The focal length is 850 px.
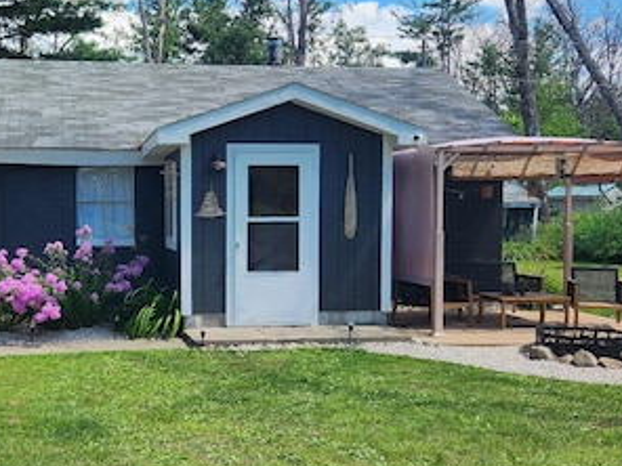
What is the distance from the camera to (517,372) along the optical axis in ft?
26.5

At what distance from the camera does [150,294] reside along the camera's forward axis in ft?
34.3

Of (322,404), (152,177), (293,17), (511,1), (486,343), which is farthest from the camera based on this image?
(293,17)

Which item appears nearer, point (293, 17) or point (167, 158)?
point (167, 158)

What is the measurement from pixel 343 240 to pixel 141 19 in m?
19.7

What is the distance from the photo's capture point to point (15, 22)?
25950mm

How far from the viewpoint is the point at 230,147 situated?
9828mm

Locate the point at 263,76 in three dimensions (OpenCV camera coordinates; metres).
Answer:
(-0.86, -2.75, 15.06)

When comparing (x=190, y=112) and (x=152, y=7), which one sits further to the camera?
(x=152, y=7)

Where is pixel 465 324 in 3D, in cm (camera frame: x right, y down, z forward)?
(190, 116, 1108)

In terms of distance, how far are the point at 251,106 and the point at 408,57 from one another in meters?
31.5

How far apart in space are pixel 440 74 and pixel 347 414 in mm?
11412

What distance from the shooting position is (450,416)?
6.16 meters

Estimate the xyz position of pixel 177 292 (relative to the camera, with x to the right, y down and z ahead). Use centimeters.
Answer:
(-159, 71, 997)

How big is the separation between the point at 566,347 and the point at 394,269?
132 inches

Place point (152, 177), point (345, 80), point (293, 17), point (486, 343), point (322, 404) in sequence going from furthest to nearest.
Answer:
1. point (293, 17)
2. point (345, 80)
3. point (152, 177)
4. point (486, 343)
5. point (322, 404)

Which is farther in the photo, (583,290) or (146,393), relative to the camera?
(583,290)

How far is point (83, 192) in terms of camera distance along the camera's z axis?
11.3 metres

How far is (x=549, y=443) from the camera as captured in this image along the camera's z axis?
219 inches

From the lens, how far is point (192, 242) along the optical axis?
31.9ft

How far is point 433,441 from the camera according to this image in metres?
5.48

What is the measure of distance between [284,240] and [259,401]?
3852 mm

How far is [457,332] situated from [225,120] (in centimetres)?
365
